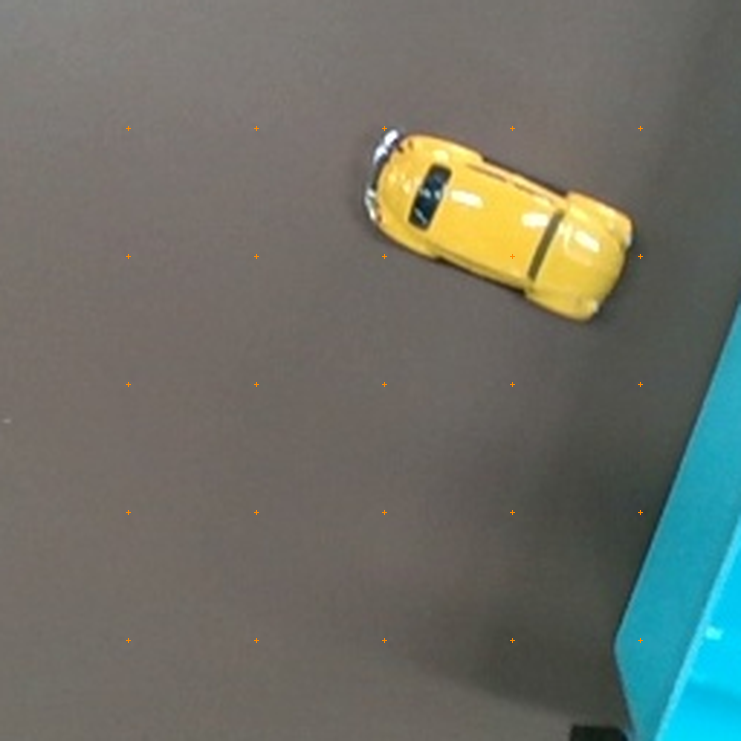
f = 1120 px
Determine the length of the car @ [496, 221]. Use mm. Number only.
108
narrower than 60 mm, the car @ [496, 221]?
Yes.
